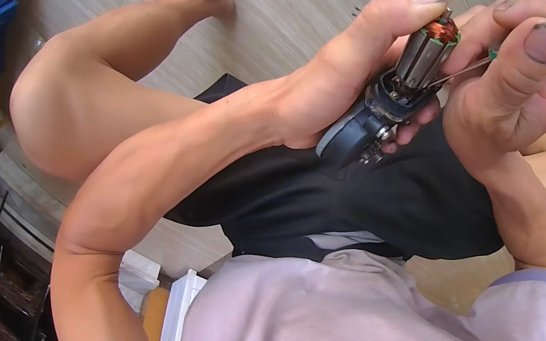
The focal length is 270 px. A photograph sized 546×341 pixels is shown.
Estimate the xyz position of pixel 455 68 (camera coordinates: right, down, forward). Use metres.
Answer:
(0.091, -0.054, 0.107)

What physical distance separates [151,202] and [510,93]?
231 mm

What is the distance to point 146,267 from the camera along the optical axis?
1.192 meters

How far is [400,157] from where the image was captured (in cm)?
34.0

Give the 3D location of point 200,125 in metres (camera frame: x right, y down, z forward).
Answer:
(-0.049, -0.030, 0.172)

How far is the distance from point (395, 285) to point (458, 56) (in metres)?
0.317

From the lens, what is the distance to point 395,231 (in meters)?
0.343

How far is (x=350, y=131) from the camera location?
0.545 ft

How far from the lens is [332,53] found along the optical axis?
0.394 ft

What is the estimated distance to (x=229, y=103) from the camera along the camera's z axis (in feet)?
0.544

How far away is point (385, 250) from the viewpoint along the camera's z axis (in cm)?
39.7

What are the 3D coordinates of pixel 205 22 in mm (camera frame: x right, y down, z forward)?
(-158, -317, 507)

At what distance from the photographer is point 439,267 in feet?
3.838

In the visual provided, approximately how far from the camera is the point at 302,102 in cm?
14.2

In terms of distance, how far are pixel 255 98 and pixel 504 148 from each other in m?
0.146
